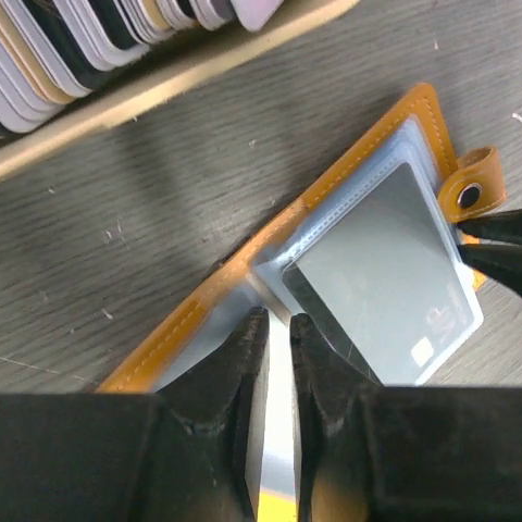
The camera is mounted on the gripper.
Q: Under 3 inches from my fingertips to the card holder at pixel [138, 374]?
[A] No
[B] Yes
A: B
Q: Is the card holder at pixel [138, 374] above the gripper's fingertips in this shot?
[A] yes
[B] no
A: B
